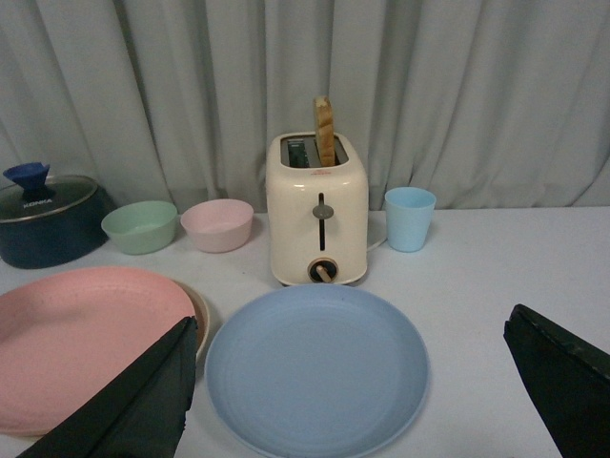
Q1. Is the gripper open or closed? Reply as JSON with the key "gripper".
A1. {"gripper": "open"}

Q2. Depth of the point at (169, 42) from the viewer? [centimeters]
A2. 55.3

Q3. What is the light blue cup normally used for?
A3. It is normally used for holding drinks.

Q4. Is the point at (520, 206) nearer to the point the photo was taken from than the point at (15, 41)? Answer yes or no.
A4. no

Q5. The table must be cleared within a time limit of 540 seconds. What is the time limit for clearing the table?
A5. The time limit is 540 seconds.

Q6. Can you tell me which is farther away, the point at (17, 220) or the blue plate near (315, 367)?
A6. point at (17, 220)

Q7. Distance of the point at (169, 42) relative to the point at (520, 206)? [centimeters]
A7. 66.8

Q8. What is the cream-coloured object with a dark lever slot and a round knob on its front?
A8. A toaster

